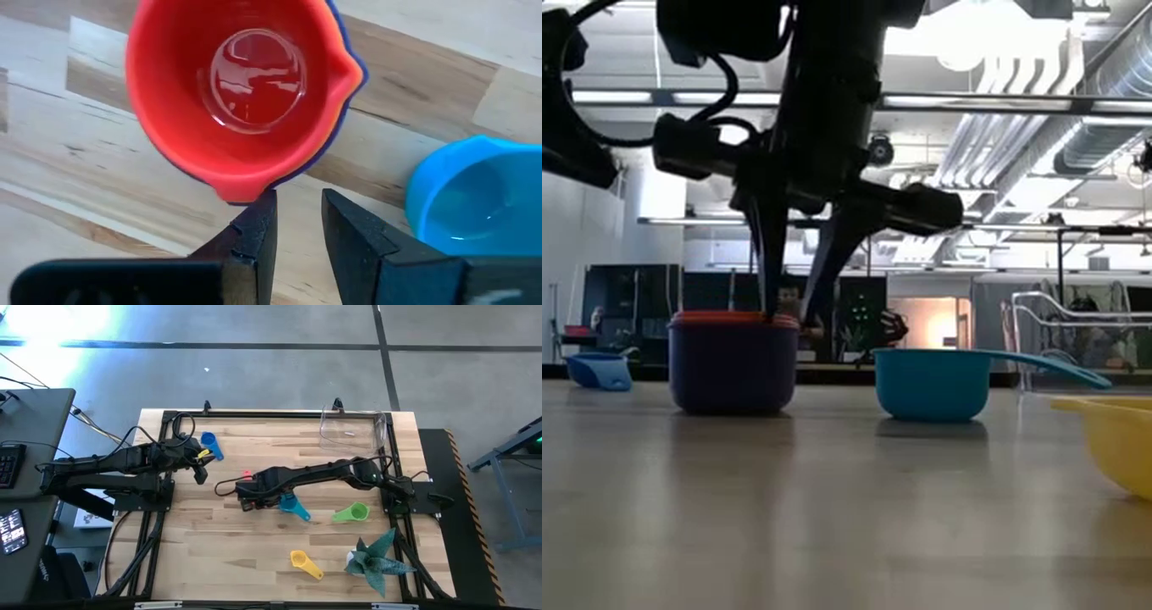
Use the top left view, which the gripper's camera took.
Would a 3 cm advance of the TCP along its approach vector fall short of the red measuring cup near column 237, row 85? Yes or no?
Yes
The red measuring cup near column 237, row 85 is to the right of the end effector, true? Yes or no?
No
